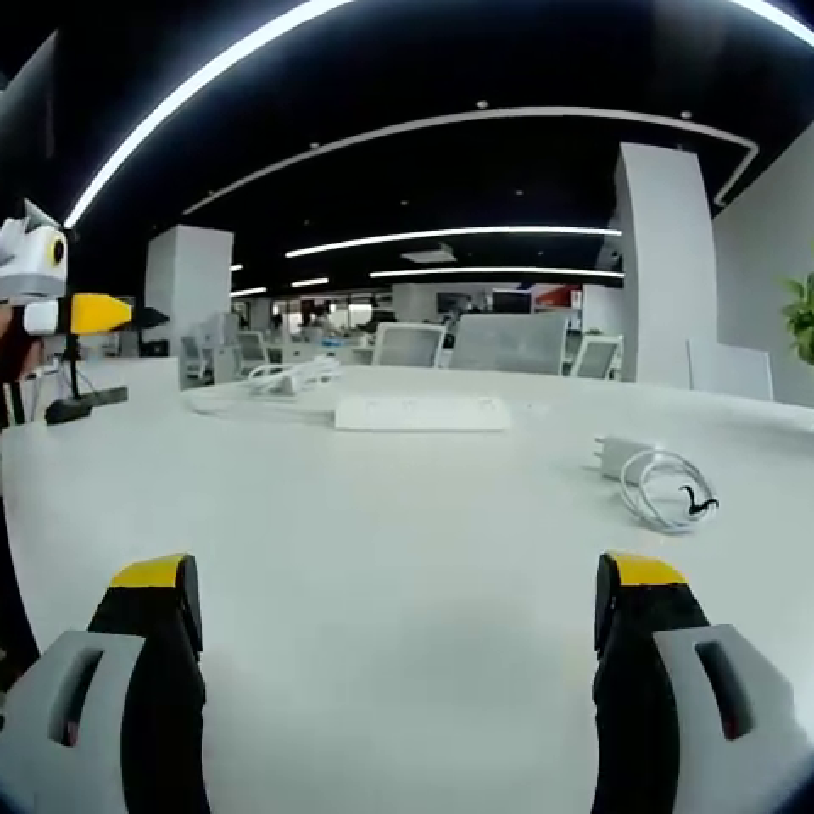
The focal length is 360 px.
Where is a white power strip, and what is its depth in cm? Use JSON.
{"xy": [360, 414], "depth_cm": 39.7}
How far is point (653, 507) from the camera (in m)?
0.177
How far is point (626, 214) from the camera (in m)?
2.259
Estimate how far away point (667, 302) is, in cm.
211.8
